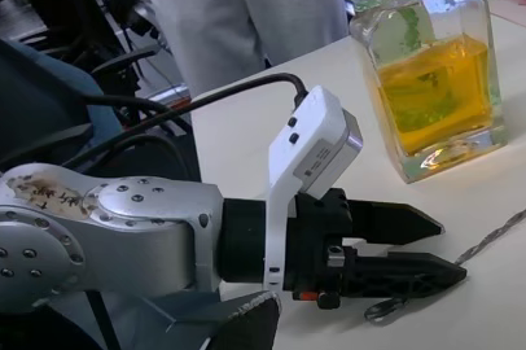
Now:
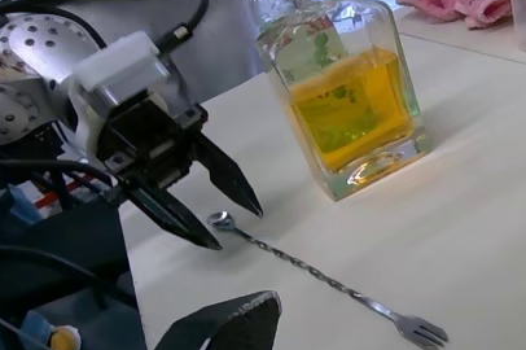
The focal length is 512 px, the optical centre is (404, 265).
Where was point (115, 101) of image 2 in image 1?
moved
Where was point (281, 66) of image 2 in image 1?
[373, 48]
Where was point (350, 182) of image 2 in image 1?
[423, 166]
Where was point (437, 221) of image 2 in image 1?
[505, 217]
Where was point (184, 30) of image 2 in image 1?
moved
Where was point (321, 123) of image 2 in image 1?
[404, 107]
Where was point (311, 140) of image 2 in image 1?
[392, 121]
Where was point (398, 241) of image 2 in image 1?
[465, 233]
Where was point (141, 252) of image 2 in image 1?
hidden
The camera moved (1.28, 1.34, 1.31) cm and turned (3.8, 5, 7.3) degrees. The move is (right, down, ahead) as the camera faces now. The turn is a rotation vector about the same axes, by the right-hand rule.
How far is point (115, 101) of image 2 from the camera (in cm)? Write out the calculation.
Same point in image 1: it moved, so can't triangulate
Depth by eye ≈ 28.9 cm
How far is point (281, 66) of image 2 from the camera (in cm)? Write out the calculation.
Same point in image 1: (373, 48)
Lens distortion: small
Corrected for the turn = (373, 48) rotated by (-3.8, -5, -7.3) degrees = (304, 93)
Shift in y = 93 - 66 = 27 px
Pixels from centre = 93 - 265 = -172 px
Depth = (focal length × move down - pixels from centre × move ahead) / shift = (512 × 1.34 - (-172) × 1.31) / 27 = (686.08 - (-225.32)) / 27 = 911.4 / 27 = 33.8 cm
